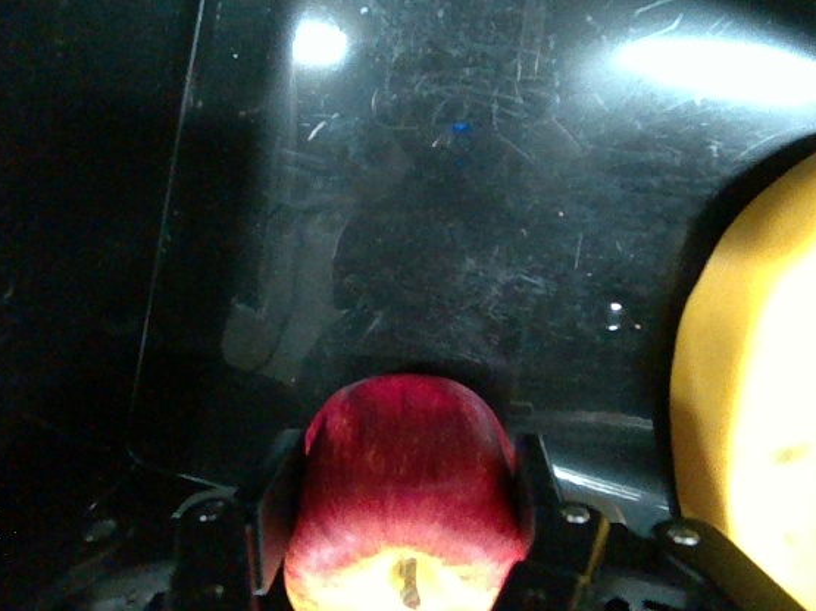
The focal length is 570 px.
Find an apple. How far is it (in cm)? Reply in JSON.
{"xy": [408, 523], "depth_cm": 13.2}
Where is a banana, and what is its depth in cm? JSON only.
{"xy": [790, 288], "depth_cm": 14.2}
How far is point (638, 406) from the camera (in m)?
0.192
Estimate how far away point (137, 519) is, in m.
0.197
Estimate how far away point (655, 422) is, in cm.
19.3
